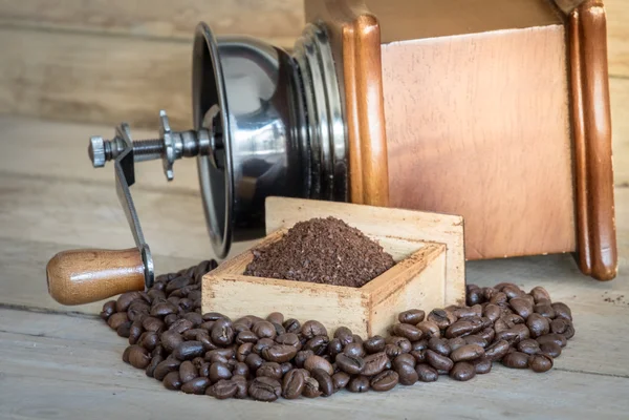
Whats the length of the pile of coffee beans near x=323, y=354
Report lengths in centimeters.
15.9 cm
Of the grinder lid and the wooden box near x=345, y=305, which lies nearer to the camera?
the wooden box
What's the physical length of the wooden box near x=345, y=305, in centimeters?
9.6 cm
please estimate depth for the ground coffee powder
Report lengths in centimeters.
60.2 cm
What is the longest measurement of the grinder lid, in centimeters?
10.2 cm
What's the depth to the pile of coffee beans near x=323, y=354, in centimeters?
58.1 cm
